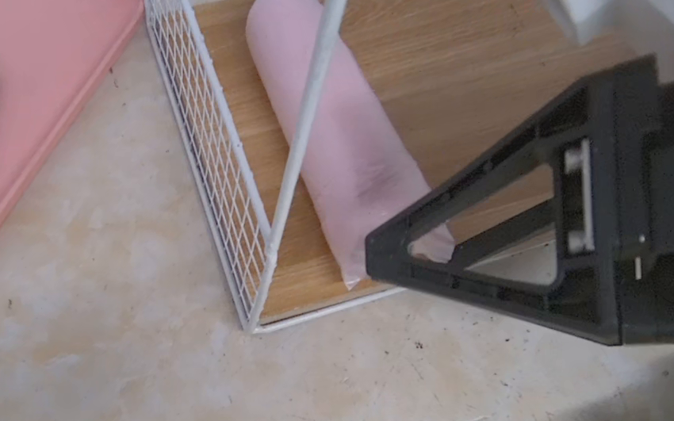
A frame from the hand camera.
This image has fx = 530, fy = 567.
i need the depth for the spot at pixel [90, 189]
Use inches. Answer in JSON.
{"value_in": 10.8}
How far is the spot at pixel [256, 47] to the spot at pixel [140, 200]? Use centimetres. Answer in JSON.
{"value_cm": 9.3}
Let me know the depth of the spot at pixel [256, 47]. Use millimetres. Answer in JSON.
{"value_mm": 292}
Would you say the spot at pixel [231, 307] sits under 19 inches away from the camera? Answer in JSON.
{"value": true}
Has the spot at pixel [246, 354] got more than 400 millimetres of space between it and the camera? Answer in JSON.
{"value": false}
